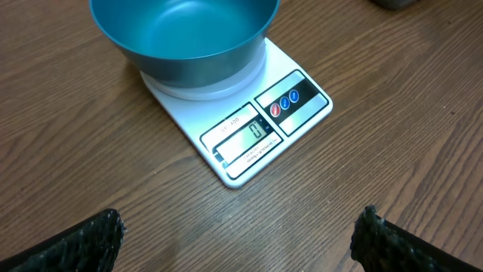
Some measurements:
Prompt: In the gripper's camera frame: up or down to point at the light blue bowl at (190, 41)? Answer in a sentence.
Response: The gripper, to aim squarely at the light blue bowl, must move in the image up.

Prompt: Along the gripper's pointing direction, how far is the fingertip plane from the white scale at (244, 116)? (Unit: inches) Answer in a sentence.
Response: To be level with the white scale, the gripper must still advance 6.6 inches.

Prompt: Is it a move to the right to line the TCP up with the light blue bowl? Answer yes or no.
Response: No.

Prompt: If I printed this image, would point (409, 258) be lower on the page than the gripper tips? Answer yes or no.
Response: Yes.

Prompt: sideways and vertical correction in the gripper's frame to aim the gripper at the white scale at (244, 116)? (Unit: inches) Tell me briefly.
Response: You'd move 0.1 inches to the right and 0.8 inches down.

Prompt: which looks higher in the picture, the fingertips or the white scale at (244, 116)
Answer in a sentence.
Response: In the picture, the white scale at (244, 116) appears higher than the fingertips.

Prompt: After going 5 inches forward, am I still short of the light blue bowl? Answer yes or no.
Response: Yes.

